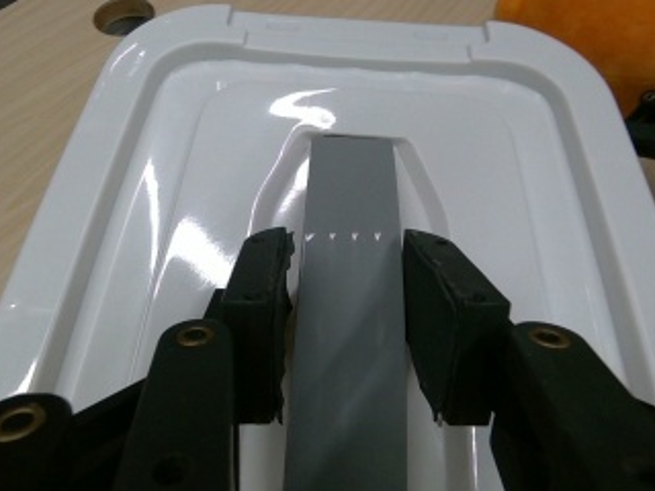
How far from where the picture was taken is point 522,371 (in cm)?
6.7

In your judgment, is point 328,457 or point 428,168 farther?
point 428,168

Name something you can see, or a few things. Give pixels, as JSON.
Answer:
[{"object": "grey strap handle", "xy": [353, 185]}]

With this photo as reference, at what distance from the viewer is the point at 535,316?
16.4 cm

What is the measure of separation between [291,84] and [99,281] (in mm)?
120

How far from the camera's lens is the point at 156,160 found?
7.27 inches

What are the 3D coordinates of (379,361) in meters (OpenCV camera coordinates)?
(0.011, 0.025, 0.097)

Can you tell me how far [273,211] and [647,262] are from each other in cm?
14.0

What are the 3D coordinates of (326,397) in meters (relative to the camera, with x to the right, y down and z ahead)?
(0.000, 0.032, 0.093)

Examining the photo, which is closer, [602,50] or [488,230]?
[488,230]

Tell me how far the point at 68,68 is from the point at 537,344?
1.219 feet

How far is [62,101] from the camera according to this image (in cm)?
30.9

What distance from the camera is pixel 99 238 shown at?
165 mm

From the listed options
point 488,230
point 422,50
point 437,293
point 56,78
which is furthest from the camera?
point 56,78

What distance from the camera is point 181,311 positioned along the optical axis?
0.156 m

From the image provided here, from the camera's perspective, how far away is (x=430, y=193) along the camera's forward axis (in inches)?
7.23

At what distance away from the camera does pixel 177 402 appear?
0.057 metres

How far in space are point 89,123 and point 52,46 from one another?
21.9cm
